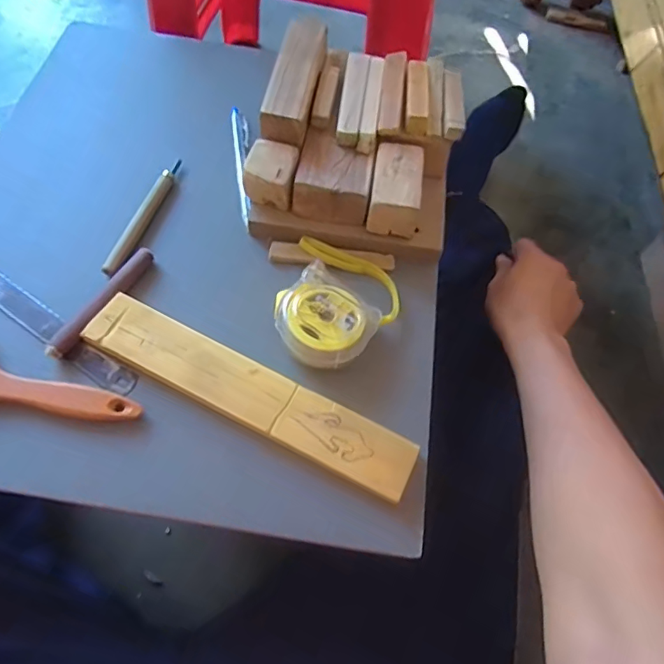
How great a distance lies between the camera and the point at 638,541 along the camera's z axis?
254mm

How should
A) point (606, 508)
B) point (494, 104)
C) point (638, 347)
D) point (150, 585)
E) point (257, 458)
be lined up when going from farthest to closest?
point (494, 104) > point (638, 347) > point (150, 585) > point (257, 458) > point (606, 508)

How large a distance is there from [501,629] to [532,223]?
1.932 ft

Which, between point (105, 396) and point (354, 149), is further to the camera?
point (354, 149)

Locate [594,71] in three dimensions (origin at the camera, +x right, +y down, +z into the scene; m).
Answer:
(0.529, -0.525, 0.995)

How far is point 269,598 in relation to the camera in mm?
406

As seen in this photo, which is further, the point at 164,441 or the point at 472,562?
the point at 472,562

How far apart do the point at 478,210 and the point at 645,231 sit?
0.291 m

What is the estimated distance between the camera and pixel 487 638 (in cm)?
38.1

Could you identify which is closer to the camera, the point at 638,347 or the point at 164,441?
the point at 164,441

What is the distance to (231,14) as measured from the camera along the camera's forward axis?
0.855 metres

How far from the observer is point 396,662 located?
394 mm

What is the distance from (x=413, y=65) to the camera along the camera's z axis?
41.9 cm

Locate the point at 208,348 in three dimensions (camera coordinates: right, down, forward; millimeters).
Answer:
(-86, 12, 343)

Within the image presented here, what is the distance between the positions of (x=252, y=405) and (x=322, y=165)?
19.2 centimetres

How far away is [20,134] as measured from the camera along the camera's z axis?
445 mm

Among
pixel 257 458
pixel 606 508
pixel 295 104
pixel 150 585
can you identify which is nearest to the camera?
pixel 606 508

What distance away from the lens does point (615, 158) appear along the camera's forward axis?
0.838 meters

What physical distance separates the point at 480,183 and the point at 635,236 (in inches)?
10.56

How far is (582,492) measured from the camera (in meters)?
0.285

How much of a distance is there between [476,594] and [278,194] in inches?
13.90

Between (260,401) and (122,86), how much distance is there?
0.402 m

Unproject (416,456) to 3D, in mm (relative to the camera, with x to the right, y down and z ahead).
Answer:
(55, 81, 322)
